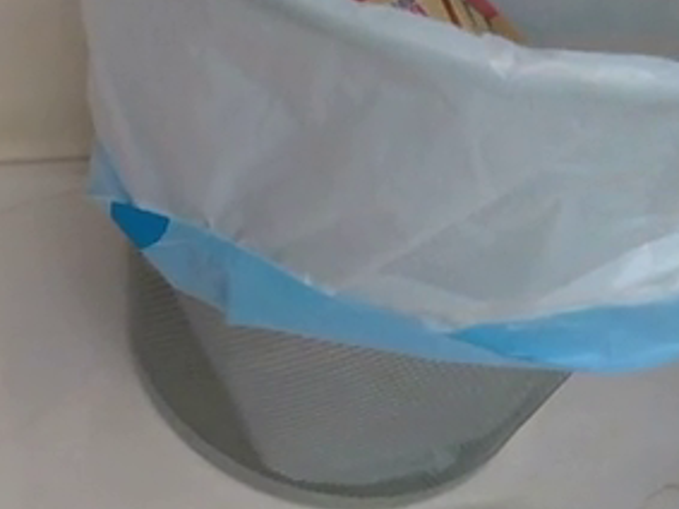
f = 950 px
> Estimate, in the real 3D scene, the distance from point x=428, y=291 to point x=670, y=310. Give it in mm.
83 mm
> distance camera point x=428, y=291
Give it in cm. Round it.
29 cm
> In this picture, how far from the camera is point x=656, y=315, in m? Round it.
0.32 m
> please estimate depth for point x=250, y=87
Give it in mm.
252 mm
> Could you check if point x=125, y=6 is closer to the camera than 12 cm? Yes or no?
no
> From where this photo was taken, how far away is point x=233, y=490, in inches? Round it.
17 in
